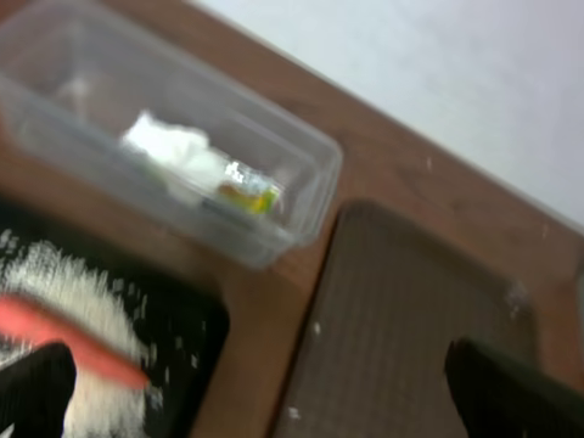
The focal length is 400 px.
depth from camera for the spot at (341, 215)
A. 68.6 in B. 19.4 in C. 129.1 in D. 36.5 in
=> B
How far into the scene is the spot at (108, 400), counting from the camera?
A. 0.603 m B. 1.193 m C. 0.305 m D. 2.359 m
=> C
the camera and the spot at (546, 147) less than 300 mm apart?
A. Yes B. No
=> B
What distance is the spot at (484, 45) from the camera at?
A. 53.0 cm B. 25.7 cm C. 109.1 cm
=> A
